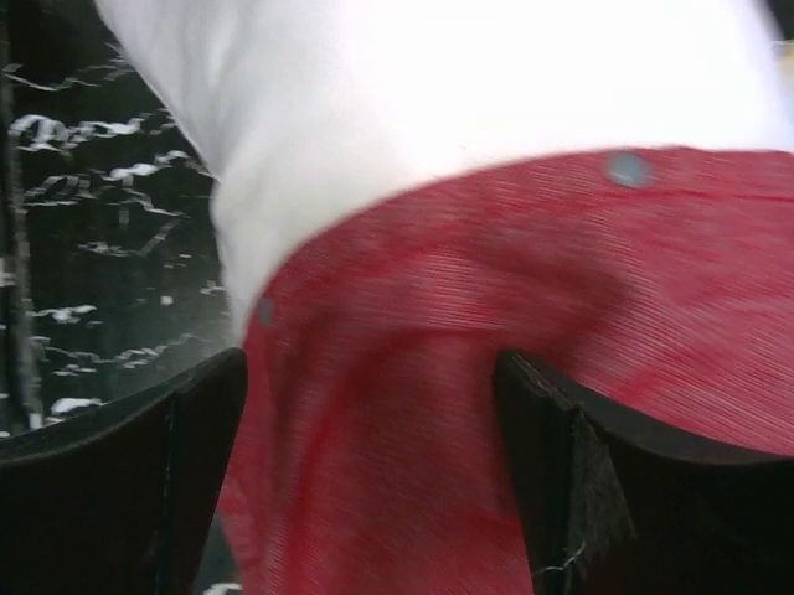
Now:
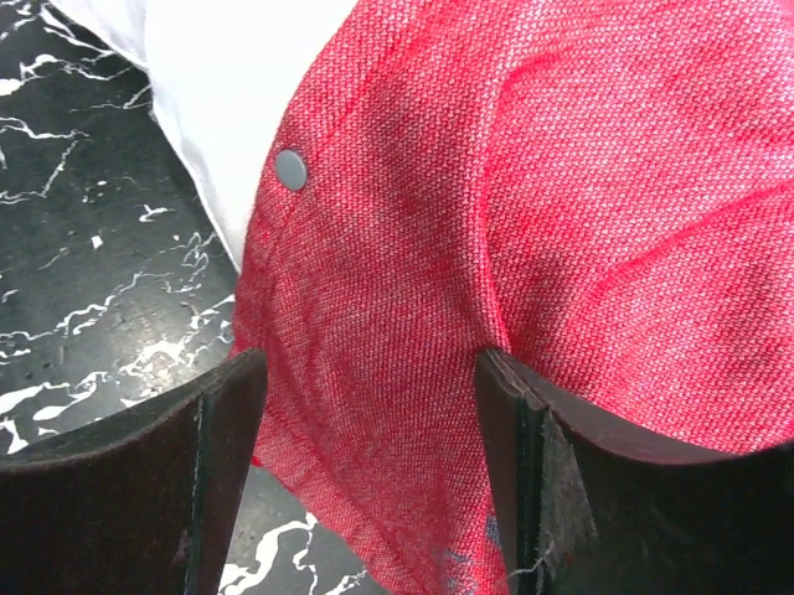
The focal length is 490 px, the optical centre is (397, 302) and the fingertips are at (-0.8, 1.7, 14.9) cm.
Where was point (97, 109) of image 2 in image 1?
[200, 199]
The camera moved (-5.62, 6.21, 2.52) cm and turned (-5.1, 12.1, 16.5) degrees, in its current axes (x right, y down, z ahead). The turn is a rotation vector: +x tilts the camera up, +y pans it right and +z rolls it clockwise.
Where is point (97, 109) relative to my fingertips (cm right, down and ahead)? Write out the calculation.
In image 1: (200, 199)
Lens distortion: small
Without the rotation = (200, 199) rotated by (5.1, -12.1, -16.5) degrees = (30, 223)
Shift in y = 223 - 109 = 114 px
Pixels from centre = 223 - 302 = -79 px
Depth = (focal length * move down - pixels from centre * move ahead) / shift = (490 * 6.21 - (-79) * 2.52) / 114 = (3042.9 - (-199.08)) / 114 = 3241.98 / 114 = 28.4 cm
Right of the camera: about -17.7 cm
Down from the camera: about -11.3 cm
Offset = (right, down, depth) - fingertips = (-17.7, -11.3, 28.4) - (-0.8, 1.7, 14.9) = (-16.9, -13.0, 13.5) cm
Would closing now pinch that exact spot? no
